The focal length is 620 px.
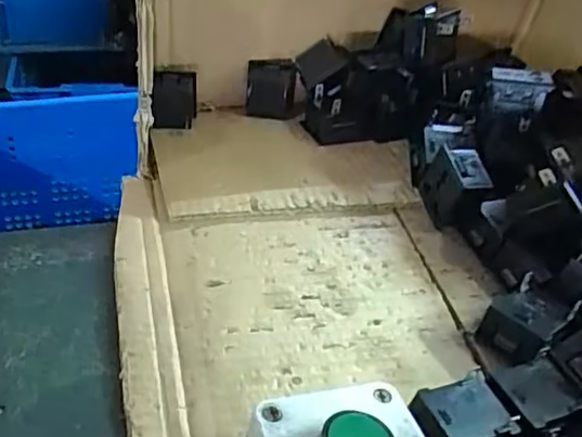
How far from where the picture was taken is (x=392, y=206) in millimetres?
465

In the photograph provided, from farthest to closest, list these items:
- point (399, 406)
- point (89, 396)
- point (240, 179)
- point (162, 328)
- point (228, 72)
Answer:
point (228, 72) → point (240, 179) → point (162, 328) → point (89, 396) → point (399, 406)

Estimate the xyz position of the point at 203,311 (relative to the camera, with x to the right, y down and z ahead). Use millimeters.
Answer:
(-52, 55, 363)

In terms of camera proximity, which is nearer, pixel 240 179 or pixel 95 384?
pixel 95 384

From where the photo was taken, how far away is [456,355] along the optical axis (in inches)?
14.69

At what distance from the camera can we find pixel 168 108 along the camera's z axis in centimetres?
50.6

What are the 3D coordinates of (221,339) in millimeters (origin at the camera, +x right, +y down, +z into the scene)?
(-40, 69, 350)

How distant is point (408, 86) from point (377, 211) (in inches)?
4.60

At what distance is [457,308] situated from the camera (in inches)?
15.89

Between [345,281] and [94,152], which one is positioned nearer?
[345,281]

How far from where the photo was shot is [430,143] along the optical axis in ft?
1.556

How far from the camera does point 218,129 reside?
52.4cm

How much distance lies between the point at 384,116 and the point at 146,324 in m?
0.273

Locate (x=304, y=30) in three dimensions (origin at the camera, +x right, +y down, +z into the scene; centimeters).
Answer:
(0.7, -17.2, 61.2)

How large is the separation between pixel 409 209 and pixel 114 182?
0.529 m

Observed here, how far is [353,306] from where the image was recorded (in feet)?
1.272

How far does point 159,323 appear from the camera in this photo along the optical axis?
0.353 meters

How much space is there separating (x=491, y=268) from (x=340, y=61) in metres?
0.201

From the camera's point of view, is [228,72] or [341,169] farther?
[228,72]

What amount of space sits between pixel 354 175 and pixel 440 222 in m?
0.072

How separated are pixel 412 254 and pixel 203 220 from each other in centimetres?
13.9

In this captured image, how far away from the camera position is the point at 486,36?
0.603m

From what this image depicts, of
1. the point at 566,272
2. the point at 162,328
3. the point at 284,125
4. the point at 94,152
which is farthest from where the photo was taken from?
the point at 94,152
